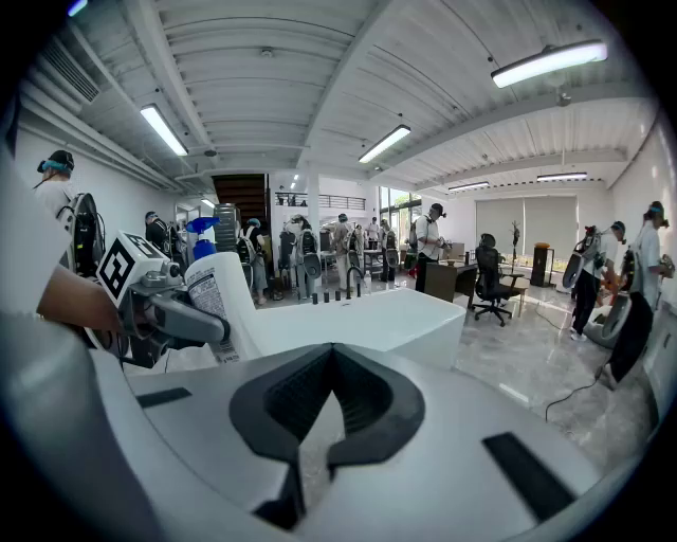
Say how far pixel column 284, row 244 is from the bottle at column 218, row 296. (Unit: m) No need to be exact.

3.64 m.

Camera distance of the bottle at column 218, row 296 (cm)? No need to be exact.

16 cm.

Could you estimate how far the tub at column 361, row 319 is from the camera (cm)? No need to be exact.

104 cm.

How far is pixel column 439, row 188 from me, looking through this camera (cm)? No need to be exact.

468 cm.

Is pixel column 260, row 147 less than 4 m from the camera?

Yep.

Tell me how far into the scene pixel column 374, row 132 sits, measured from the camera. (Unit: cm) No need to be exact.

219 cm.

